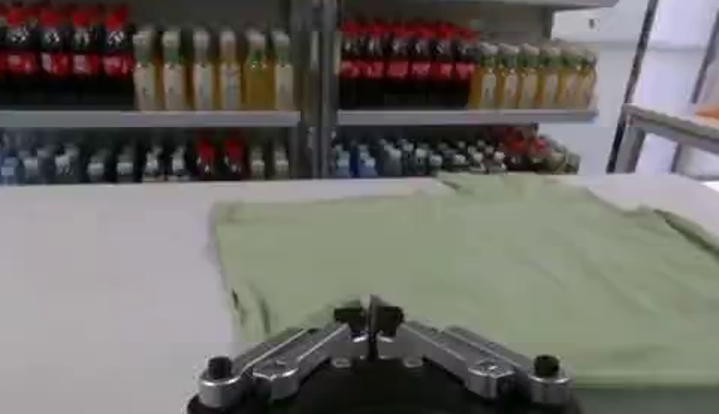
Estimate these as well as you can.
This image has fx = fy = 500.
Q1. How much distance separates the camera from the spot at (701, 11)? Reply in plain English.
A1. I'd estimate 241.0 centimetres.

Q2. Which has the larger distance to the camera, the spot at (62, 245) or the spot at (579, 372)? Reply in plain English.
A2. The spot at (62, 245) lies farther out.

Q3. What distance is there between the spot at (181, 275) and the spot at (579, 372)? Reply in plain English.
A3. Approximately 34.8 centimetres.

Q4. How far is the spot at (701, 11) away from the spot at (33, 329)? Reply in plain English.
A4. Roughly 297.6 centimetres.

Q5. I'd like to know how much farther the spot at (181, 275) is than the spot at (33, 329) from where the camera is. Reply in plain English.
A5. Approximately 8.8 centimetres.

